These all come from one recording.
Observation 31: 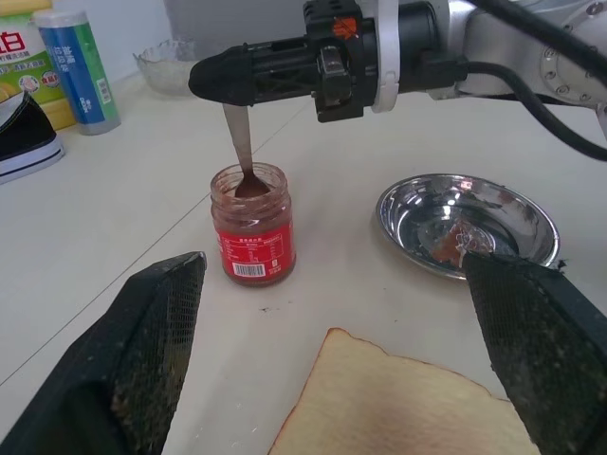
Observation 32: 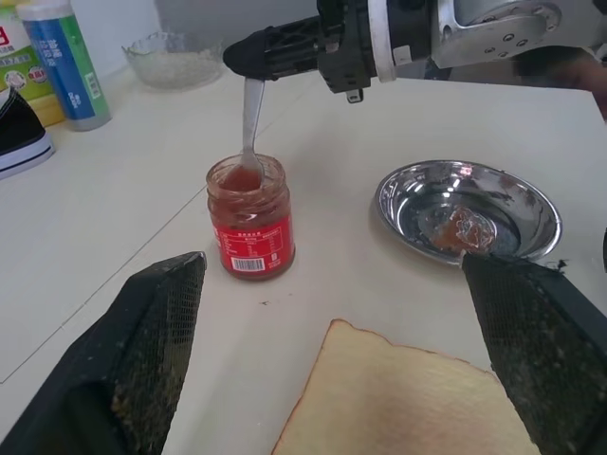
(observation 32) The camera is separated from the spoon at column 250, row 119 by 0.27m.
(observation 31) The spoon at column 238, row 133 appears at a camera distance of 0.23m.
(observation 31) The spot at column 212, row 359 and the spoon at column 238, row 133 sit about 0.14m from each other.
